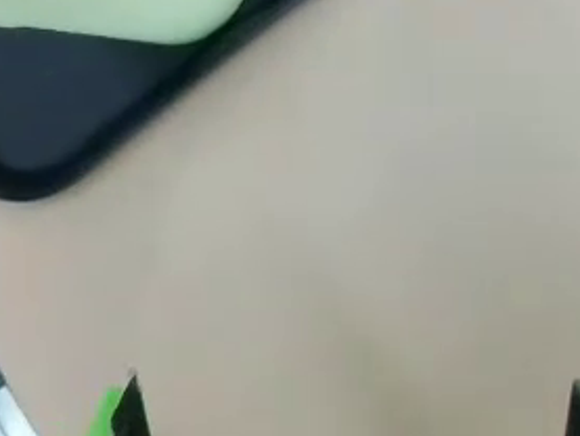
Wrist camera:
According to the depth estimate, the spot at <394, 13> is 11 inches from the camera.
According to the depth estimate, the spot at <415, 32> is 11 inches from the camera.
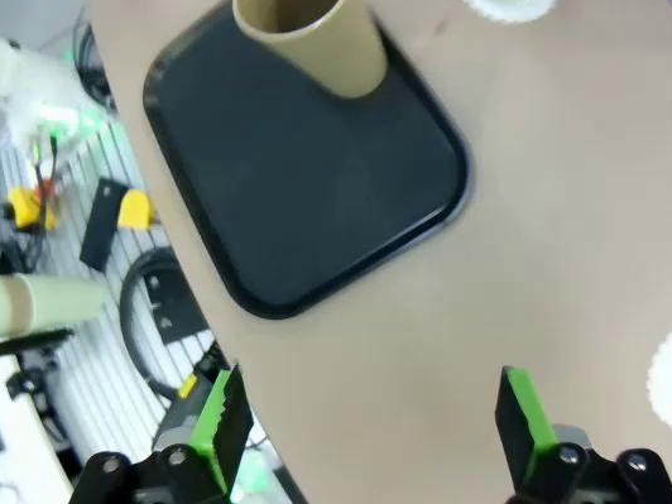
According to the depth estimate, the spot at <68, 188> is 28 inches from the camera.
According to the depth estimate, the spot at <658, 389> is 13 inches from the camera.
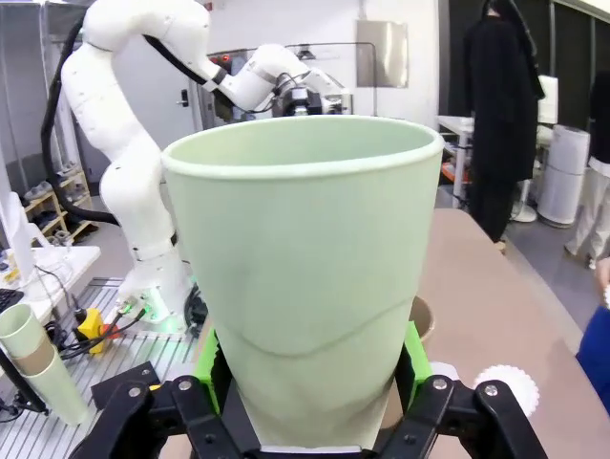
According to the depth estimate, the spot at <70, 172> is 106 inches from the camera.
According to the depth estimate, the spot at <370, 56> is 138 inches from the camera.
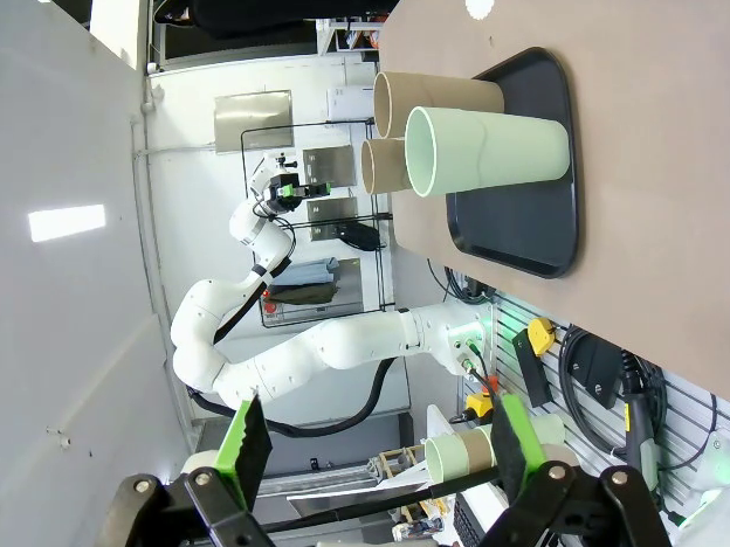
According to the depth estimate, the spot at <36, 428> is 68 inches from the camera.
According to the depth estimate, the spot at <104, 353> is 108 inches from the camera.
